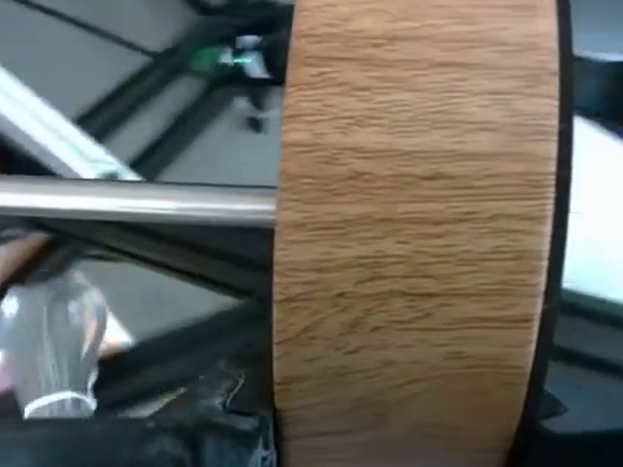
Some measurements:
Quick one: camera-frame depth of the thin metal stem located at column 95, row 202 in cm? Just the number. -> 13.5
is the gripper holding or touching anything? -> Can't tell for sure, a wood-grain piece is right in front of the camera but no clear grip on it is visible.
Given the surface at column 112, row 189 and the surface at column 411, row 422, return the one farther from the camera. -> surface at column 112, row 189
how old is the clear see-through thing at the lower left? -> can't tell from a photo
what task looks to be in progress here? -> unclear, maybe handling a wood-grain object
